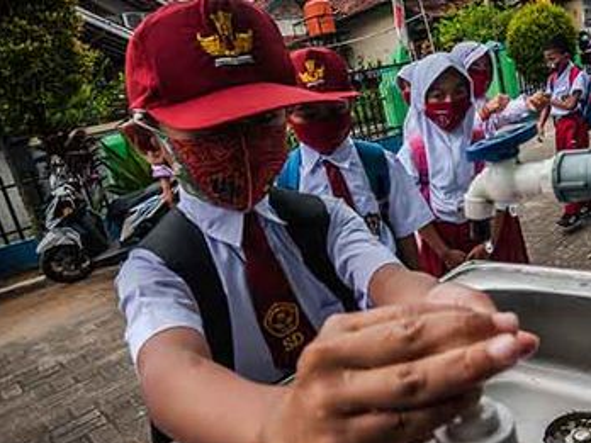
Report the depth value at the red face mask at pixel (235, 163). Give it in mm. 977 millimeters
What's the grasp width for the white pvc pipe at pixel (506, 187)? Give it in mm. 47 millimeters
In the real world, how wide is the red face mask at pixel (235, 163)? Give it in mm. 124 millimeters
